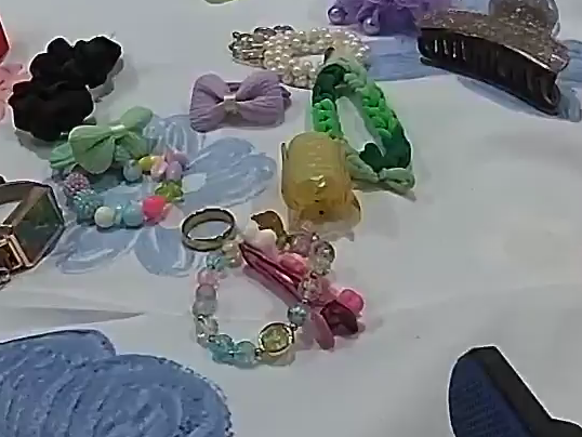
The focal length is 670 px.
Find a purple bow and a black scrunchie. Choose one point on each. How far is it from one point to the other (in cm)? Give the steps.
Purple bow: at (258, 102), depth ≈ 32.5 cm
Black scrunchie: at (54, 102), depth ≈ 34.8 cm
Gap in the image plane ≈ 10.6 cm
Depth gap = 34.8 − 32.5 = 2.3 cm
Straight-line distance = √(gap in the image plane² + depth gap²) = √(10.6² + 2.3²) = 10.8 cm
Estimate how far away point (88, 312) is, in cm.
24.1
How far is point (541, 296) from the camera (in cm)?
21.1
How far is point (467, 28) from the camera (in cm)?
33.1
